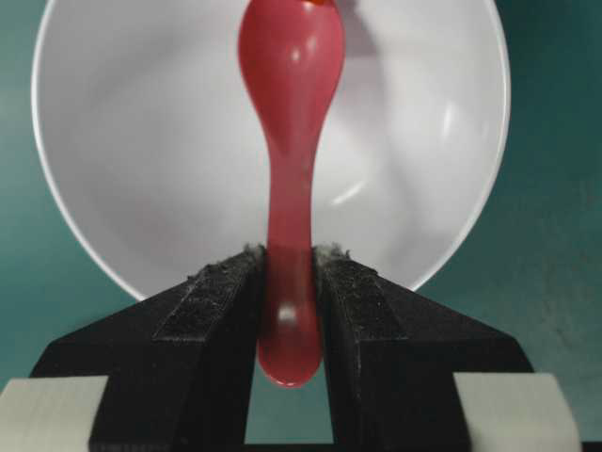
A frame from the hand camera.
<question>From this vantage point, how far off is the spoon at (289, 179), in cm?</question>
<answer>Around 15.9 cm.</answer>
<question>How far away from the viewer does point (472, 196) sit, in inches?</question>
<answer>Around 7.5 in.</answer>
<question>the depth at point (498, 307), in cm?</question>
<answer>Around 25.2 cm.</answer>
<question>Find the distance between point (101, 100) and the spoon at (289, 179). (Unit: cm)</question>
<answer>Around 8.9 cm.</answer>
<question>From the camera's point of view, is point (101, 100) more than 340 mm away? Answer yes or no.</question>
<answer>No.</answer>
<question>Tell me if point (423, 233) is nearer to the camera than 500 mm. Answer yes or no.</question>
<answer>Yes.</answer>
